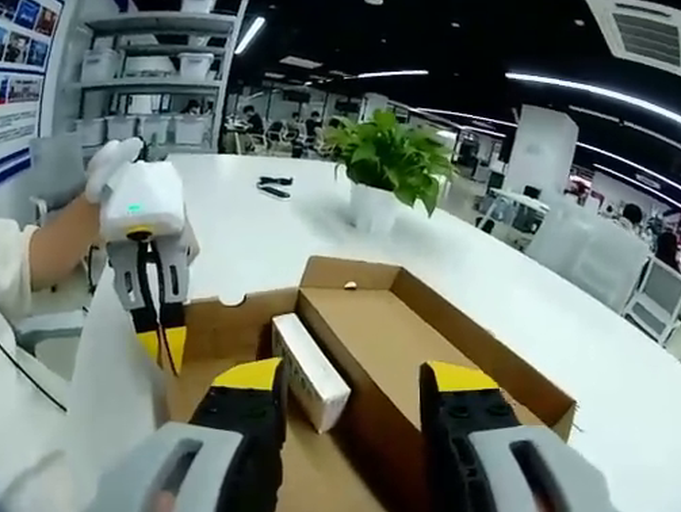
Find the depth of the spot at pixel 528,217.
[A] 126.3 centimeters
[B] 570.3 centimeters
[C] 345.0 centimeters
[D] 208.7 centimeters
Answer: [C] 345.0 centimeters
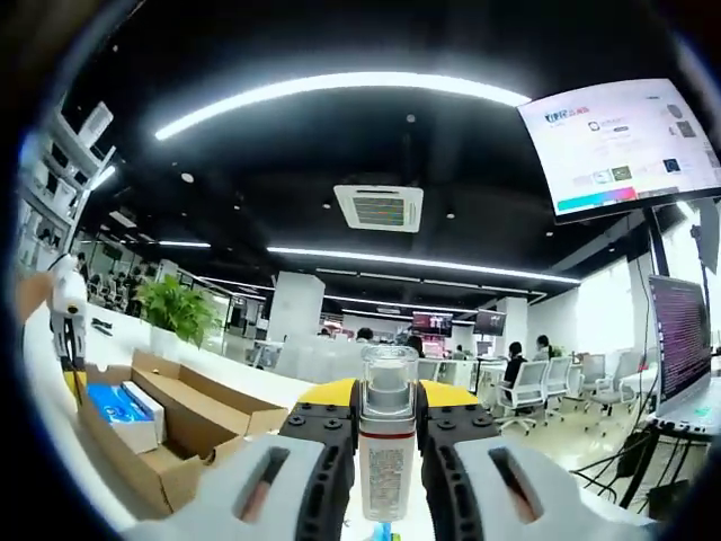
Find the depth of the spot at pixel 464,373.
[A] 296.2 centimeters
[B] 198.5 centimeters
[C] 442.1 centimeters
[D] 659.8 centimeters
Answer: [C] 442.1 centimeters
